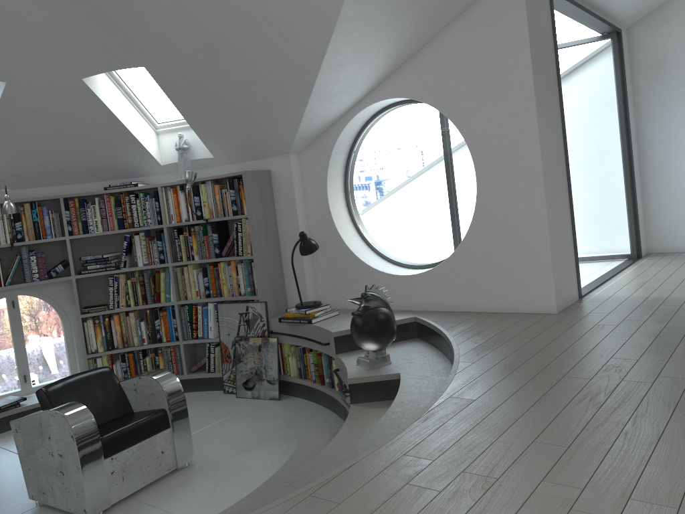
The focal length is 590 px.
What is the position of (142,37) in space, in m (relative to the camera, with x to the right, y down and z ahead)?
(-1.47, -1.48, 4.36)

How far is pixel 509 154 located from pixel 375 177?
31.7 m

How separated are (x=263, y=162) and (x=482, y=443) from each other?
394 cm

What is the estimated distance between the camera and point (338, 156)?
5.40 meters

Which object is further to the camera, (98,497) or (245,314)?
(245,314)

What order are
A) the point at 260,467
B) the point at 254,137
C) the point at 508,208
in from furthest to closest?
the point at 254,137
the point at 508,208
the point at 260,467

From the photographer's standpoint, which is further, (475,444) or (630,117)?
(630,117)

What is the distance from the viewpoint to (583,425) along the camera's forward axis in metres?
2.31

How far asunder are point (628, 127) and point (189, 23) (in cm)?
459

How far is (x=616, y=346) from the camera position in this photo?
3279 mm

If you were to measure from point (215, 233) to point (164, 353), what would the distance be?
51.9 inches

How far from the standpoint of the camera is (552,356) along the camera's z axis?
3240 millimetres

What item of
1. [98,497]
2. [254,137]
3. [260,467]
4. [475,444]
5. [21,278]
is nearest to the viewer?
[475,444]

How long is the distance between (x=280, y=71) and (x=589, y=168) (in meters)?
25.2

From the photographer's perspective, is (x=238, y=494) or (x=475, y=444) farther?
(x=238, y=494)

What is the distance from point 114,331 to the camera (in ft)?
19.0

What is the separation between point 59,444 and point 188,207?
2.66m

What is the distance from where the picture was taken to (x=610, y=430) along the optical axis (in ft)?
7.34

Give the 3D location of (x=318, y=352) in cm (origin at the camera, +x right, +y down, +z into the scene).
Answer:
(-20, 94, 495)

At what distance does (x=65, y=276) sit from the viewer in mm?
5780

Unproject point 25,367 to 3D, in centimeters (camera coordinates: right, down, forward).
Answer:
(-311, 125, 581)

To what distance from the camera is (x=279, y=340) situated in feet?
17.5

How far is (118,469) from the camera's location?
3.61 meters
